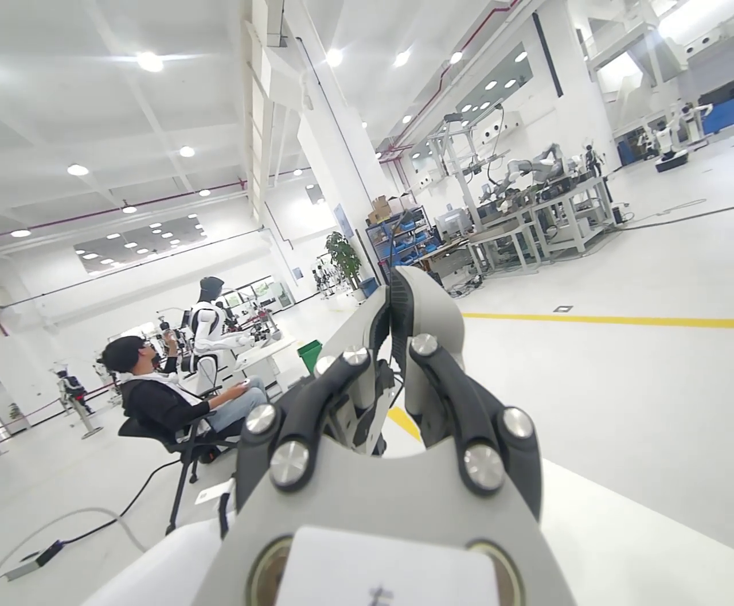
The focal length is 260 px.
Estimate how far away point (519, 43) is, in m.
5.315
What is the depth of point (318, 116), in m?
4.235
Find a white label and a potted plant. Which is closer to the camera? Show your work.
White label: at (332, 567), depth ≈ 4.4 cm
Potted plant: at (340, 249), depth ≈ 514.6 cm
Depths: 4.4 < 514.6
Closer: white label
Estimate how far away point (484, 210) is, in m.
4.334
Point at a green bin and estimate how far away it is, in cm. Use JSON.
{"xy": [309, 352], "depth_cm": 249.5}
